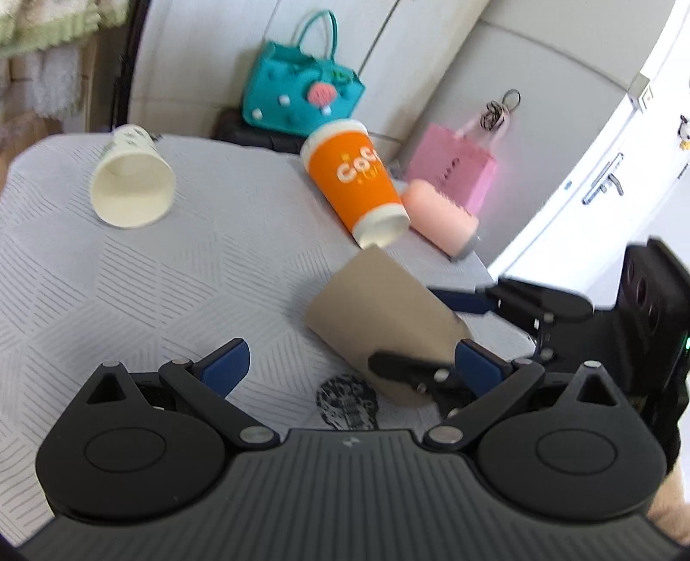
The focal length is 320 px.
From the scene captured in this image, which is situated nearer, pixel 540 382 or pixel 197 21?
pixel 540 382

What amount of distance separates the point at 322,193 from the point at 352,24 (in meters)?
0.79

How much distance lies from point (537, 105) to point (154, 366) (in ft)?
3.60

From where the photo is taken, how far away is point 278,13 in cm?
67.8

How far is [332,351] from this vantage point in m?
0.23

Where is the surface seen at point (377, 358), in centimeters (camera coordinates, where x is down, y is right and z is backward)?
(5.3, 1.7, -18.4)

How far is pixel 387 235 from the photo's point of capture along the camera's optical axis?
1.107 feet

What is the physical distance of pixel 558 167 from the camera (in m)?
0.75

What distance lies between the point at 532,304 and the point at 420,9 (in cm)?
108.8

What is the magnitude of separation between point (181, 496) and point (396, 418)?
0.20 m

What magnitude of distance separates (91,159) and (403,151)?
4.068 ft

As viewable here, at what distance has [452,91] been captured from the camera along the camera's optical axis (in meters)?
1.09

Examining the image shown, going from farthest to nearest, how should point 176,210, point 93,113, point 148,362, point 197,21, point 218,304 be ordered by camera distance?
1. point 93,113
2. point 197,21
3. point 176,210
4. point 218,304
5. point 148,362

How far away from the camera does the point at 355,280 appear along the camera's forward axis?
198 mm

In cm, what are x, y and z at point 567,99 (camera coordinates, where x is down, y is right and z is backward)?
(-50.1, 64.7, -69.3)

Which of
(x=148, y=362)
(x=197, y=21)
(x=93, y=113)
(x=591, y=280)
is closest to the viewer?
(x=148, y=362)

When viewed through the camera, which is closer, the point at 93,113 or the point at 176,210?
the point at 176,210

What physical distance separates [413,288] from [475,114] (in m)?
1.05

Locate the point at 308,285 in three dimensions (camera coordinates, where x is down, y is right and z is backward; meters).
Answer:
(0.015, -0.034, -0.266)

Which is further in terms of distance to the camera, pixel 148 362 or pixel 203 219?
pixel 203 219

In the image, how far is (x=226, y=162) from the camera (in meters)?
0.33

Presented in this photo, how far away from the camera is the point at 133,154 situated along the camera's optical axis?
7.19 inches

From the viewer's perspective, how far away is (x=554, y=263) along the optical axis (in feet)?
3.36
